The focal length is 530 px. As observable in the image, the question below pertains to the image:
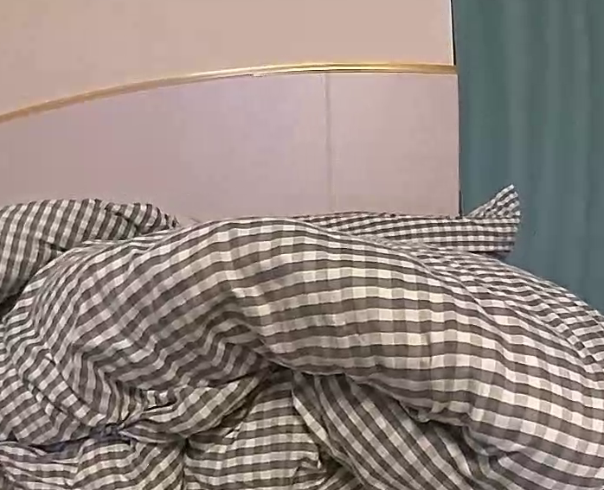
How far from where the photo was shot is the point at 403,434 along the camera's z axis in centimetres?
42.4

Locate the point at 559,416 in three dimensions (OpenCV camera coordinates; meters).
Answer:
(0.191, 0.118, 0.347)

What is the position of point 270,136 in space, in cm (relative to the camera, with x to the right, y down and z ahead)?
(-8.2, -28.4, 137.4)

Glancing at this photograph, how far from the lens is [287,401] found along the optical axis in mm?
535

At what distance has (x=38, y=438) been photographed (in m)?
0.575

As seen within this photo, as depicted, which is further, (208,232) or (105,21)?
(105,21)

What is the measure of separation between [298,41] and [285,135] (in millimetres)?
254

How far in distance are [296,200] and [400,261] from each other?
975mm

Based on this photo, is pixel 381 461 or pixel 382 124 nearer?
pixel 381 461

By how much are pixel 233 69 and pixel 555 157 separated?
36.01 inches

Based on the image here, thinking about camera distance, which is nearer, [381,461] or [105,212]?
[381,461]

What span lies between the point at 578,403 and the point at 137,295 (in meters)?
0.403

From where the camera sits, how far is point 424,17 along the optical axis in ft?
4.309

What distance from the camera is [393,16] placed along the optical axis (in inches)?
51.73

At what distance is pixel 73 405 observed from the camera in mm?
540

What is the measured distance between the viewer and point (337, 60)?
4.388ft

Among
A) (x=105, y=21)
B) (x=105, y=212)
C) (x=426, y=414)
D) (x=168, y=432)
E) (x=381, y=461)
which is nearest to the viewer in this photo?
(x=426, y=414)

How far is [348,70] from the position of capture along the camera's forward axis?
1.342 metres

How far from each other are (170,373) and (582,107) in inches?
54.91

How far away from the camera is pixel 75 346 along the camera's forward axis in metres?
0.509

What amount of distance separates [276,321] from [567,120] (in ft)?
4.242

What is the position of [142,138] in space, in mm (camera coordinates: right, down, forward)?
(-417, -298, 1365)

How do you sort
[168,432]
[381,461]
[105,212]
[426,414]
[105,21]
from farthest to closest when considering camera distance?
[105,21] > [105,212] > [168,432] > [381,461] > [426,414]
